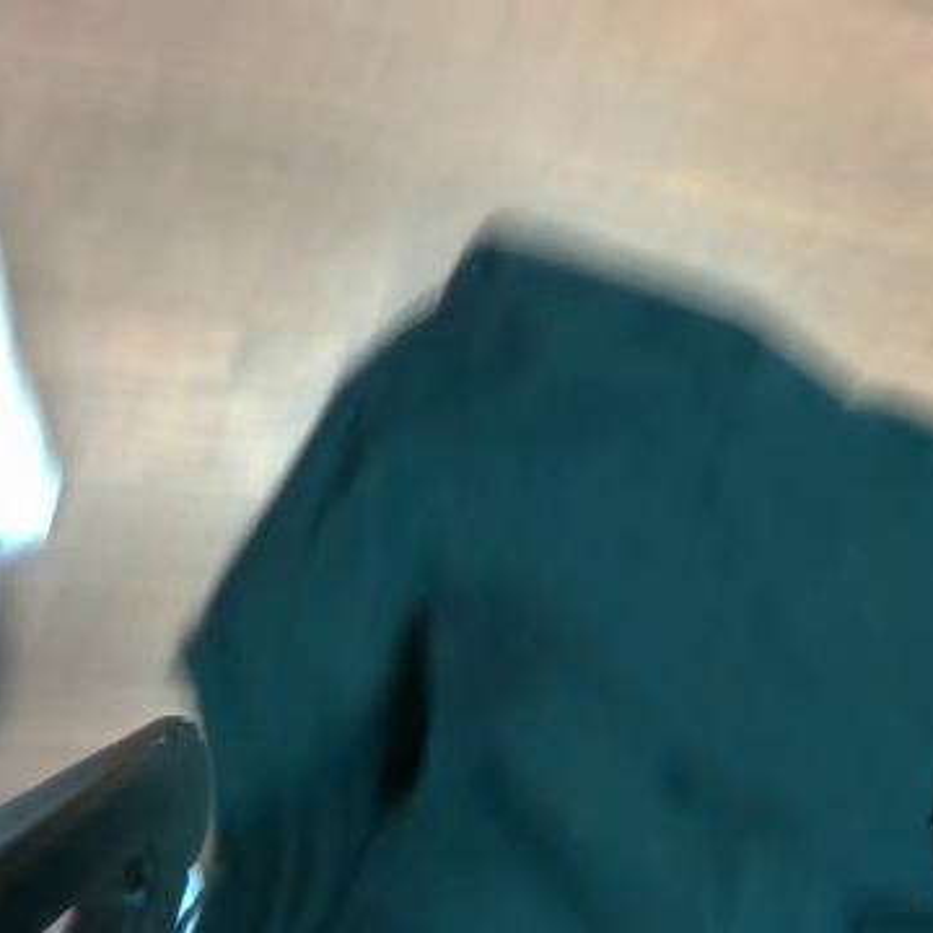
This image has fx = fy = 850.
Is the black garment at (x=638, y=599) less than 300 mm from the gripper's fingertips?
Yes
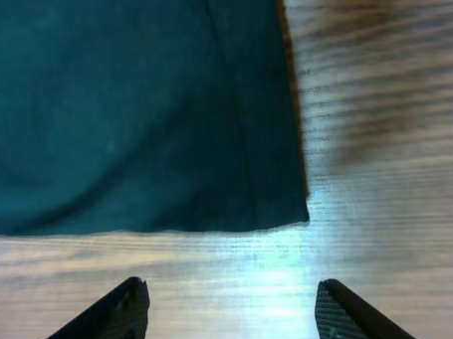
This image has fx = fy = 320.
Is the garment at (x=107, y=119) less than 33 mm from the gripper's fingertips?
No
